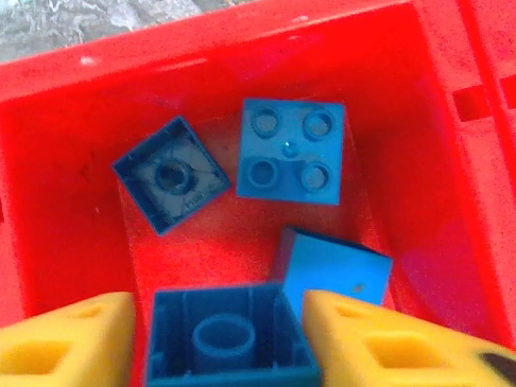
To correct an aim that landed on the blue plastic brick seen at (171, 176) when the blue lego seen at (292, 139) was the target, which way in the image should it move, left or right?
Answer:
Right
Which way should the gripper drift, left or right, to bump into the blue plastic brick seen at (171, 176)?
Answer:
Left
